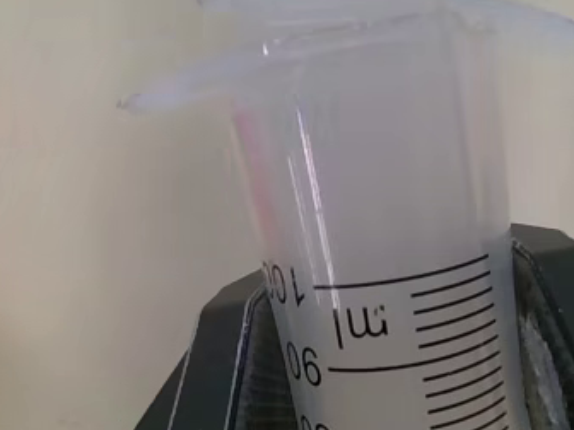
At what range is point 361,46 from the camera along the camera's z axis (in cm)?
7.4

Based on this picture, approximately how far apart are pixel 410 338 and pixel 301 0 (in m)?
0.040

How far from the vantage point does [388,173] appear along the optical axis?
2.96 inches

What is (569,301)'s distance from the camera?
0.224ft

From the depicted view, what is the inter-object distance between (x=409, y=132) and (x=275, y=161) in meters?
0.015

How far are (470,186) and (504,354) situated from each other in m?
0.021

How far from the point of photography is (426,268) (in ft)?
0.247

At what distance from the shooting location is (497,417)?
7.9cm

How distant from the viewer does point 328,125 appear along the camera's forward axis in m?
0.075

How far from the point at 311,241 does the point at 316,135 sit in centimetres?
1.2

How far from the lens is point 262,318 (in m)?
0.081

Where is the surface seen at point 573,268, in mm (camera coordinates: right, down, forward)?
(32, 6, 73)

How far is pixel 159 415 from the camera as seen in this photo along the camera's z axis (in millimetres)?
68

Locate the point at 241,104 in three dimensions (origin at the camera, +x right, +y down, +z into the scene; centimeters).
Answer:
(-0.5, -1.3, 7.8)

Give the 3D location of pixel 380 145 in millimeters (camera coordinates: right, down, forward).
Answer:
(11, -8, 75)

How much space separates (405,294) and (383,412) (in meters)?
0.014

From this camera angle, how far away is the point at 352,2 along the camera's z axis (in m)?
0.075
